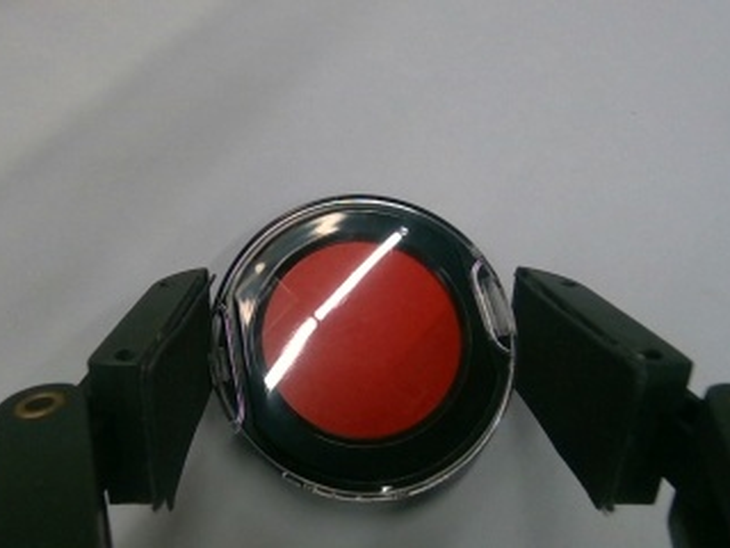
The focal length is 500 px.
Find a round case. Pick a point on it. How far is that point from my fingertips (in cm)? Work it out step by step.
Where the fingertips would meet: pixel (354, 302), depth ≈ 11.2 cm
Round case: pixel (363, 345), depth ≈ 8.5 cm
Forward = object depth − fingertip depth = 8.5 − 11.2 = -2.7 cm
Right of the fingertips ≈ -0.1 cm
Down from the fingertips ≈ 0.6 cm
Total distance = √(forward² + right² + down²) = √((-2.7)² + (-0.1)² + 0.6²) = 2.8 cm
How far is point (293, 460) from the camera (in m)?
0.079
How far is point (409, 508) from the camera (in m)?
0.099
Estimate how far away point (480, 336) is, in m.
0.086
